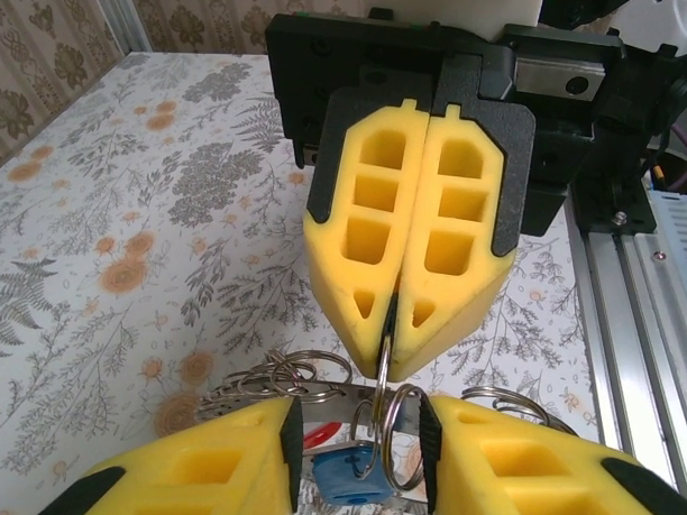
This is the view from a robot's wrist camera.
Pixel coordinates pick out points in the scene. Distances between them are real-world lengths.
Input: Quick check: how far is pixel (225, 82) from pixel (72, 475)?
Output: 0.57 m
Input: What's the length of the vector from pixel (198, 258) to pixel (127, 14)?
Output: 0.60 m
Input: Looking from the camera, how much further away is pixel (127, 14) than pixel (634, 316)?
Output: 0.41 m
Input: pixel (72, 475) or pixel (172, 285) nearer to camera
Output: pixel (72, 475)
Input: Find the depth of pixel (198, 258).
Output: 0.45 m
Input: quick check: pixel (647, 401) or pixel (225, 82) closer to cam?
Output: pixel (647, 401)
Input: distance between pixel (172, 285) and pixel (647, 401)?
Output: 0.42 m
